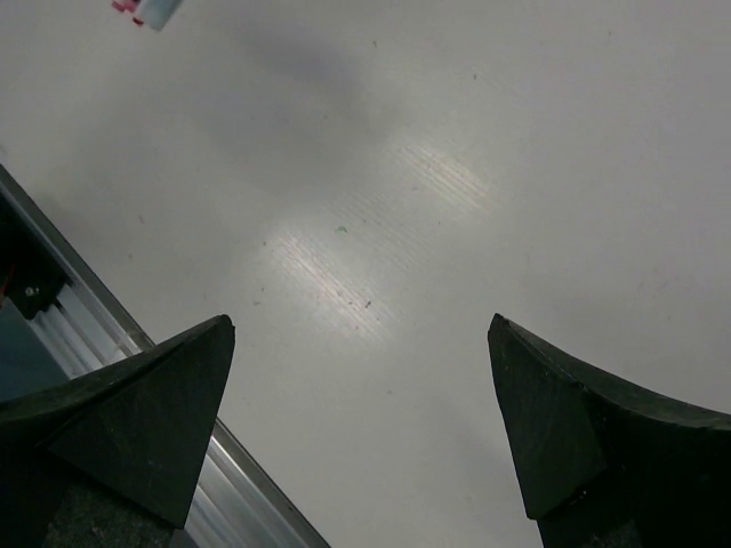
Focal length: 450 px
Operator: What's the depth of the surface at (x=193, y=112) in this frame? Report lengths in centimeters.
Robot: 44.7 cm
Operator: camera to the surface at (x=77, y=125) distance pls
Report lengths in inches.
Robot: 19.7 in
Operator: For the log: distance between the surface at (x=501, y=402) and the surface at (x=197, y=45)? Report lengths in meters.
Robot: 0.467 m
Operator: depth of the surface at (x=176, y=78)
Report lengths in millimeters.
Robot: 456 mm
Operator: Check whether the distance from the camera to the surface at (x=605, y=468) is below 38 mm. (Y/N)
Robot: N
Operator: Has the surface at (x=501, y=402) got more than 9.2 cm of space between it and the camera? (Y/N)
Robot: Y
